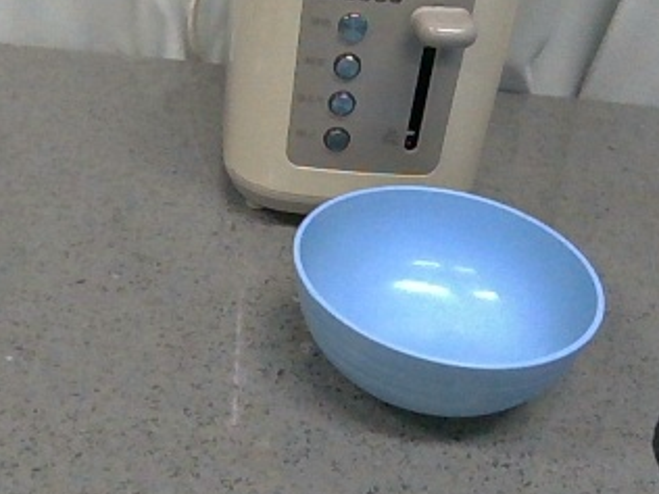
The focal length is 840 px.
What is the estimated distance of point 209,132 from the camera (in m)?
0.60

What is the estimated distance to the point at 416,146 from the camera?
46.5 cm

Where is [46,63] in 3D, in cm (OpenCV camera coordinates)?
(-23.8, -15.5, 67.9)

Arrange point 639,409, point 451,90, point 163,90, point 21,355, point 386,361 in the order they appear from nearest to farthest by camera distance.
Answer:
point 386,361, point 21,355, point 639,409, point 451,90, point 163,90

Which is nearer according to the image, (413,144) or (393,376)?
(393,376)

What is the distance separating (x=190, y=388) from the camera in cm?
36.9

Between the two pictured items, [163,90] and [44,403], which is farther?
[163,90]

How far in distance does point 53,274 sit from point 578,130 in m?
0.43

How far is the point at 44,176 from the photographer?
0.52 meters

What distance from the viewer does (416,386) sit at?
335 millimetres

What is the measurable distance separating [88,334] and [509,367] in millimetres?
195

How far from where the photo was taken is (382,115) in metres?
0.45

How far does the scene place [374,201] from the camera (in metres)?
0.43

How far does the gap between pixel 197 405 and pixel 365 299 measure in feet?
0.34

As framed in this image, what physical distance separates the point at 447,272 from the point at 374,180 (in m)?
0.07

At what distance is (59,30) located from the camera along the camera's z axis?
0.70 meters

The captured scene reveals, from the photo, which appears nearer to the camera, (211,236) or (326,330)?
(326,330)

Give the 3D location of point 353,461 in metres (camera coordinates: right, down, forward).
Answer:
(0.009, 0.088, 0.346)

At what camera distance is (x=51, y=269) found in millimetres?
432

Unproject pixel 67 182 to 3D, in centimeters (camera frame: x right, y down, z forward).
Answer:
(-16.6, -4.1, 51.2)

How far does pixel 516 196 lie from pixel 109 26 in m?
0.37

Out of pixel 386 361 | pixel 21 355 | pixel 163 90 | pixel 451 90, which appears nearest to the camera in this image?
pixel 386 361

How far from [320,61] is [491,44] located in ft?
0.29
